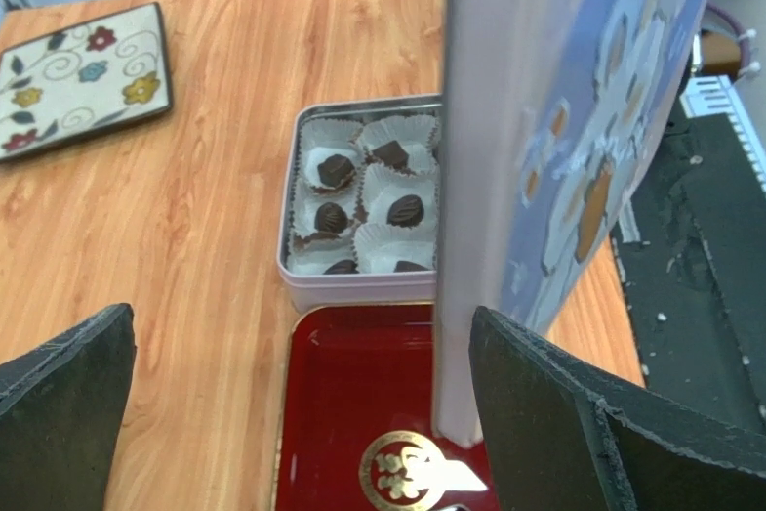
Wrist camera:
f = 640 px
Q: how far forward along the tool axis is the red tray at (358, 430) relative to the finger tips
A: 10.3 centimetres ahead.
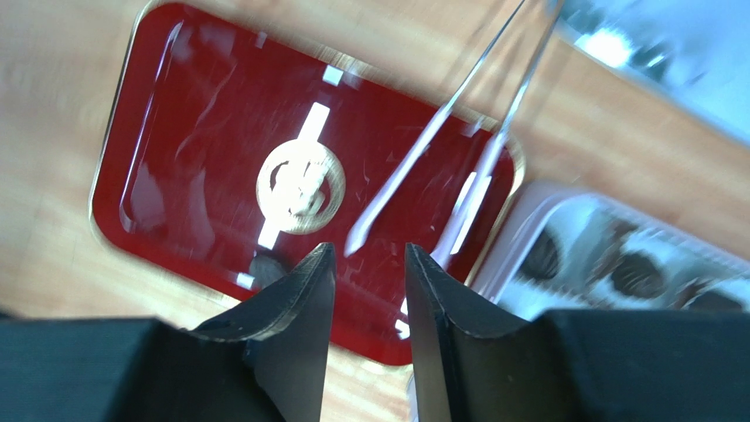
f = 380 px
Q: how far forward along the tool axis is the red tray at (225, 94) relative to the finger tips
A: 12.4 centimetres ahead.
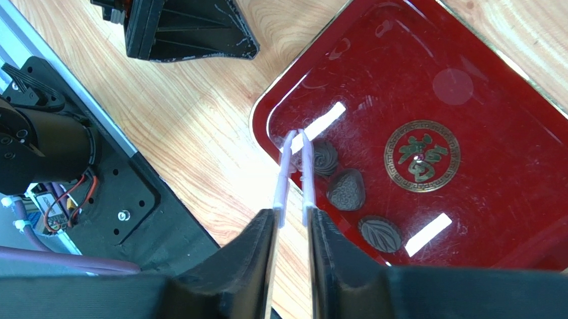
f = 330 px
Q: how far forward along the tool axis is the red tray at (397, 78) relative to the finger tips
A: 13.7 centimetres ahead.
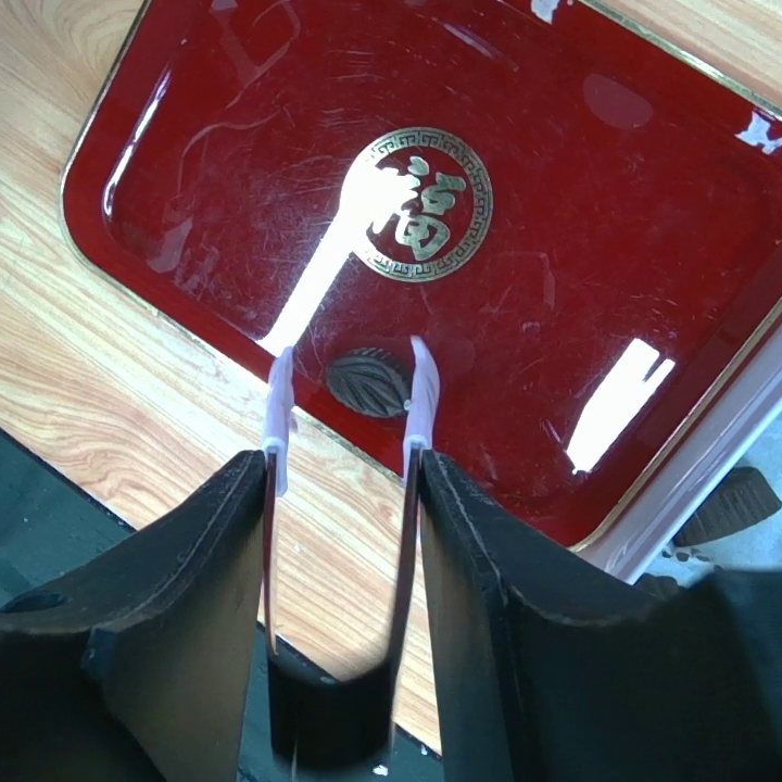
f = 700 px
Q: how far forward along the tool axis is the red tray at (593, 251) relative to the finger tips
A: 11.2 centimetres ahead.
